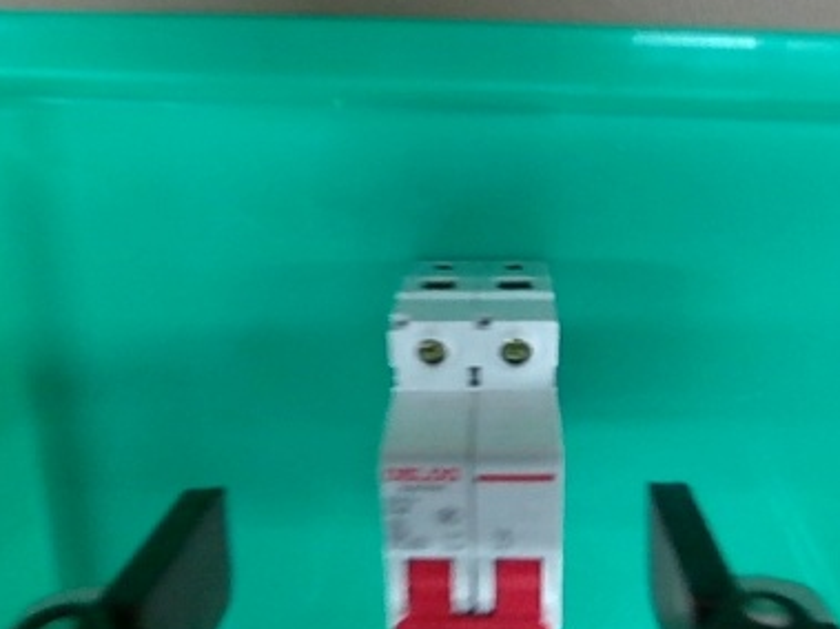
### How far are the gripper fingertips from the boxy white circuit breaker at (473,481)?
The boxy white circuit breaker at (473,481) is located 0.9 cm from the end effector's fingertips.

